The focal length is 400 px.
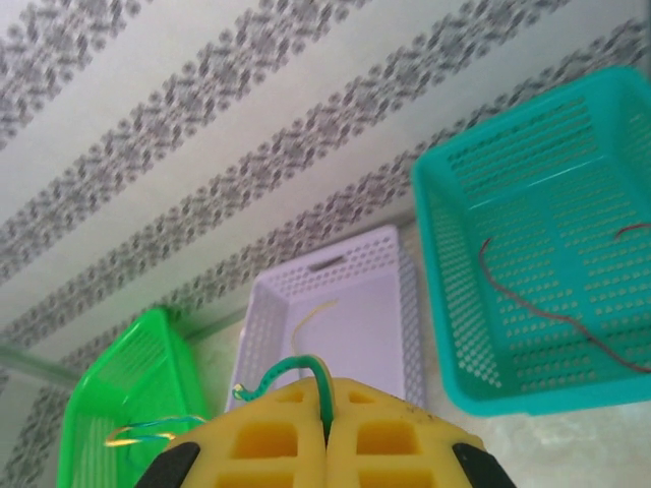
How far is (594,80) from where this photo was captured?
1.464 ft

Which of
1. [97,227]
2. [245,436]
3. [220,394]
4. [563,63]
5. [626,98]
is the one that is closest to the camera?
[245,436]

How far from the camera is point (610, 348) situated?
383mm

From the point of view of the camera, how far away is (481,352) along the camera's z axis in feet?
1.361

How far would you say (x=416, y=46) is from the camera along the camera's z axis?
0.473m

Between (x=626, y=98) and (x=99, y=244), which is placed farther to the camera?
(x=99, y=244)

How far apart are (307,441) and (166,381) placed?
31.43 inches

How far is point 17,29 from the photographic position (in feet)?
1.409

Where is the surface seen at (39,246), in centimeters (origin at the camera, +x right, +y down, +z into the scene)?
(-46.5, -0.3, 64.2)

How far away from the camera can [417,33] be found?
0.463m

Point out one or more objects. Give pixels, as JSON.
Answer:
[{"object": "pale yellow cable", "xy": [299, 324]}, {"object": "red cable", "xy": [541, 312]}, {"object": "green-and-yellow cable", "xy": [307, 361]}]

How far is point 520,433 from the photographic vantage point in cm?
39.0

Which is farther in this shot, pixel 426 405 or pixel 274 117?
pixel 274 117

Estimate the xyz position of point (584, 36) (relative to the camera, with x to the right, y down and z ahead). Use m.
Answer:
(0.313, -0.257, 0.480)

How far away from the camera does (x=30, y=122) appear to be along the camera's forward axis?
1.640 ft

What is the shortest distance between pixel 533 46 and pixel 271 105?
330 millimetres

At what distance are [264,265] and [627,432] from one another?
0.540 metres

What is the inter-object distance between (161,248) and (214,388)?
25.6 centimetres
